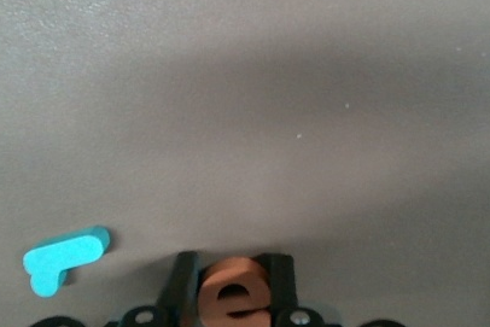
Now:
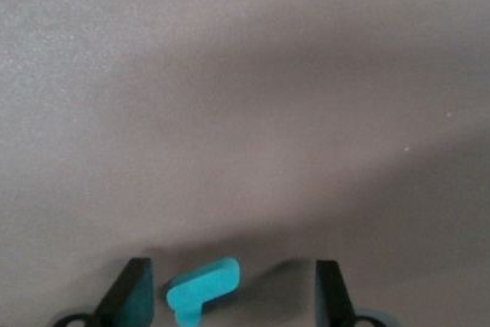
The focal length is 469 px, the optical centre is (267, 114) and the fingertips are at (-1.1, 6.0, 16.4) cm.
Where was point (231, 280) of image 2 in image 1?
[94, 248]
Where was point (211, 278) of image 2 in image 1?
[73, 244]
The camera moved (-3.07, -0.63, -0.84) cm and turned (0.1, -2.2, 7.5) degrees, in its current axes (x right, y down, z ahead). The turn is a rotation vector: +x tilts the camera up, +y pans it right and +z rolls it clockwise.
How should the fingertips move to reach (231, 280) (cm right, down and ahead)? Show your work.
In image 1: (94, 248)
Lens distortion: small
With the camera's turn undone = (94, 248) rotated by (-0.1, 2.2, -7.5) degrees = (133, 267)
Parallax in x = 133 - 231 = -98 px
Pixels from centre = 133 - 267 = -134 px
Depth = (focal length · move right - pixels from centre · move ahead) / parallax = (469 · (-3.07) - (-134) · (-0.84)) / (-98) = (-1439.83 - 112.56) / (-98) = -1552.39 / (-98) = 15.8 cm
Right of the camera = (x - centre x) · depth / focal length = (231 - 267) · 15.8 / 469 = -1.2 cm
Down from the camera = (y - centre y) · depth / focal length = (280 - 114) · 15.8 / 469 = 5.6 cm
Offset = (right, down, depth) - fingertips = (-1.2, 5.6, 15.8) - (-1.1, 6.0, 16.4) = (-0.1, -0.4, -0.6) cm
Would closing now pinch that exact spot? yes
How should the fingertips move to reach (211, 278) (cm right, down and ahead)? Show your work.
In image 1: (73, 244)
Lens distortion: small
With the camera's turn undone = (73, 244) rotated by (-0.1, 2.2, -7.5) degrees = (112, 266)
Parallax in x = 112 - 211 = -99 px
Pixels from centre = 112 - 267 = -155 px
Depth = (focal length · move right - pixels from centre · move ahead) / parallax = (469 · (-3.07) - (-155) · (-0.84)) / (-99) = (-1439.83 - 130.2) / (-99) = -1570.03 / (-99) = 15.9 cm
Right of the camera = (x - centre x) · depth / focal length = (211 - 267) · 15.9 / 469 = -1.9 cm
Down from the camera = (y - centre y) · depth / focal length = (278 - 114) · 15.9 / 469 = 5.6 cm
Offset = (right, down, depth) - fingertips = (-1.9, 5.6, 15.9) - (-1.1, 6.0, 16.4) = (-0.8, -0.4, -0.5) cm
Would closing now pinch that exact spot? yes
